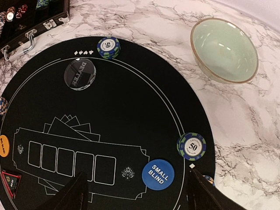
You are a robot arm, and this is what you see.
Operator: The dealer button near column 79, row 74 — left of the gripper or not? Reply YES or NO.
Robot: YES
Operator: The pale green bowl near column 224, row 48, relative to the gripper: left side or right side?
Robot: right
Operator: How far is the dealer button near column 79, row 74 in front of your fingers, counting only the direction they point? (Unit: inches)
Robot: 7.4
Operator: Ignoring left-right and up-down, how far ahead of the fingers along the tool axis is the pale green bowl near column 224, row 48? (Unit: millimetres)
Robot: 177
